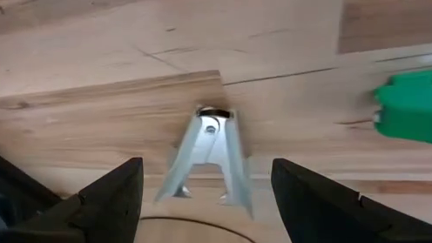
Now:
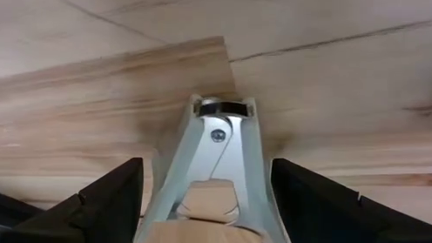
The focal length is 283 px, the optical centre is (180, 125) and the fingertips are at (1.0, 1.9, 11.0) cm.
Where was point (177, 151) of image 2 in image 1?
[182, 141]
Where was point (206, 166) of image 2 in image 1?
[202, 153]
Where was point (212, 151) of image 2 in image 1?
[207, 141]
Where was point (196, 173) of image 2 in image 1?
[195, 158]
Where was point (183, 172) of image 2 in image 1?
[187, 157]
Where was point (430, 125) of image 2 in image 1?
[357, 137]
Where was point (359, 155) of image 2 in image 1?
[317, 160]
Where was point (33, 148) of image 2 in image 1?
[83, 142]
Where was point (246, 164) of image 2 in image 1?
[229, 152]
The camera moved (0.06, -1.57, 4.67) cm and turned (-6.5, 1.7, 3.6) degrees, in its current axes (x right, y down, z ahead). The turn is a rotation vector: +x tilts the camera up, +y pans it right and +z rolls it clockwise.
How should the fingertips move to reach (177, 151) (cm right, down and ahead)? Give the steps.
Match in image 1: (182, 141)
Lens distortion: small
Corrected for the turn = (182, 141) rotated by (6.5, -1.7, -3.6) degrees = (174, 109)
Parallax in y = 109 - 151 = -42 px
Pixels from centre = 109 - 125 = -16 px
Depth = (focal length · move down - pixels from centre · move ahead) / parallax = (283 · (-1.57) - (-16) · 4.67) / (-42) = (-444.31 - (-74.72)) / (-42) = -369.59 / (-42) = 8.8 cm
Right of the camera = (x - centre x) · depth / focal length = (177 - 180) · 8.8 / 283 = -0.1 cm
Down from the camera = (y - centre y) · depth / focal length = (151 - 125) · 8.8 / 283 = 0.8 cm
Offset = (right, down, depth) - fingertips = (-0.1, 0.8, 8.8) - (1.0, 1.9, 11.0) = (-1.1, -1.1, -2.2) cm
Between the fingers? maybe
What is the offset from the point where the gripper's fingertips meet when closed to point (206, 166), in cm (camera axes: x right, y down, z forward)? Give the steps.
Match in image 1: (202, 153)
Lens distortion: small
Corrected for the turn = (202, 153) rotated by (6.5, -1.7, -3.6) degrees = (194, 120)
Parallax in y = 120 - 166 = -46 px
Pixels from centre = 120 - 125 = -5 px
Depth = (focal length · move down - pixels from centre · move ahead) / parallax = (283 · (-1.57) - (-5) · 4.67) / (-46) = (-444.31 - (-23.35)) / (-46) = -420.96 / (-46) = 9.2 cm
Right of the camera = (x - centre x) · depth / focal length = (206 - 180) · 9.2 / 283 = 0.8 cm
Down from the camera = (y - centre y) · depth / focal length = (166 - 125) · 9.2 / 283 = 1.3 cm
Offset = (right, down, depth) - fingertips = (0.8, 1.3, 9.2) - (1.0, 1.9, 11.0) = (-0.2, -0.6, -1.8) cm
Between the fingers? maybe
